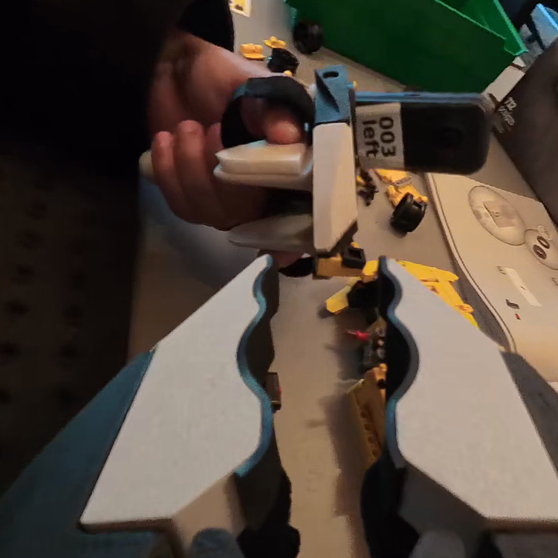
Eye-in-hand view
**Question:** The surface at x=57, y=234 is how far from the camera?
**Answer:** The camera is 252 millimetres from the surface at x=57, y=234.

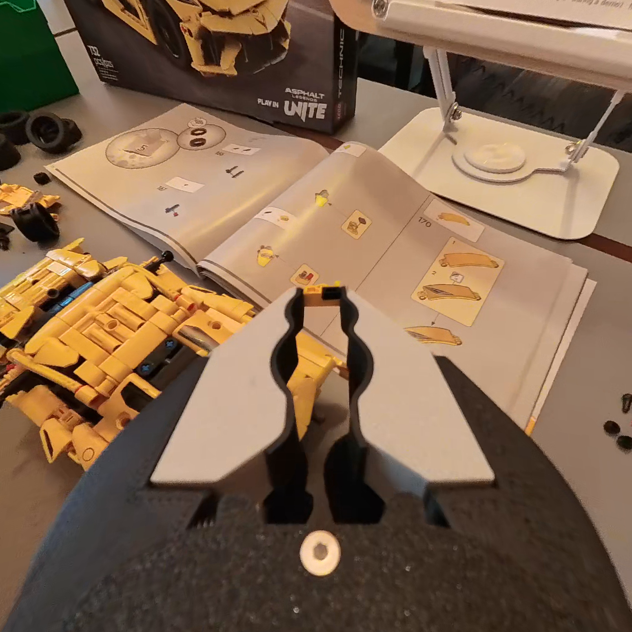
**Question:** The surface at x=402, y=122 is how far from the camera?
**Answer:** The camera is 416 millimetres from the surface at x=402, y=122.

